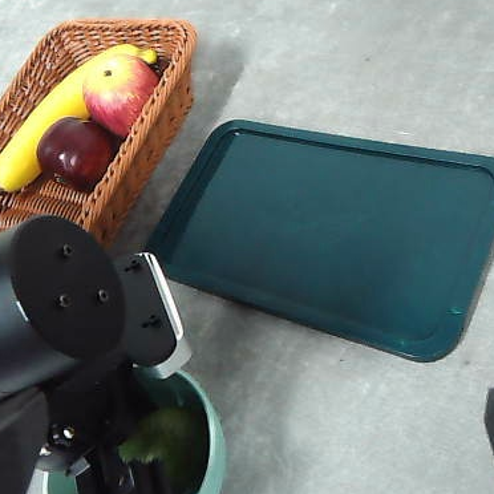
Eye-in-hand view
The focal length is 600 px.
> Which way should the end effector shift to line up with the bowl at (209, 472), left or right?
Left.
> How far apart sideways are the gripper tips and the avocado at (169, 434), and in what direction?
Left: 5.7 cm.
> In the gripper's frame of reference, is the bowl at (209, 472) up or down from the jaws' axis, and how much?
Down: 15.6 cm.
